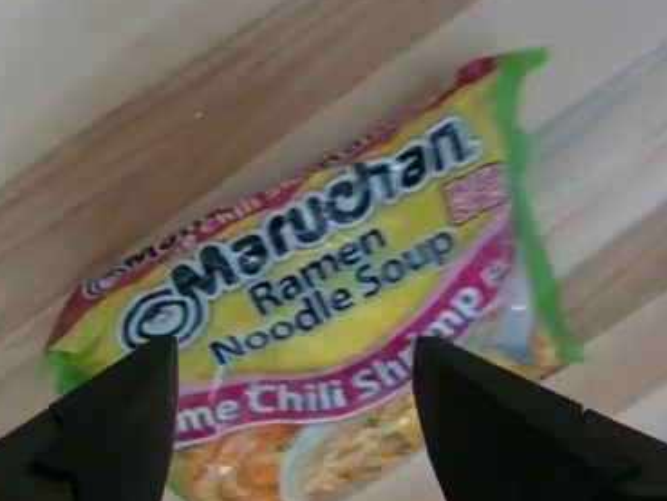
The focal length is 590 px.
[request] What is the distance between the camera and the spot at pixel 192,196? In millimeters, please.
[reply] That's 161 millimeters.
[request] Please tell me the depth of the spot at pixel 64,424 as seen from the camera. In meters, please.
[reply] Estimated at 0.067 meters.
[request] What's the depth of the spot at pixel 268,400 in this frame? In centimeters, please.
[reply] It's 15.7 centimeters away.
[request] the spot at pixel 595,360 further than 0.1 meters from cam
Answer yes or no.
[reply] Yes
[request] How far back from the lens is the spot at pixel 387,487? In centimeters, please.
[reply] The spot at pixel 387,487 sits about 22.6 centimeters away.
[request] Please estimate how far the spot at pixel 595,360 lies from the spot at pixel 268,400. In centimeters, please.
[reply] It's about 13.7 centimeters.
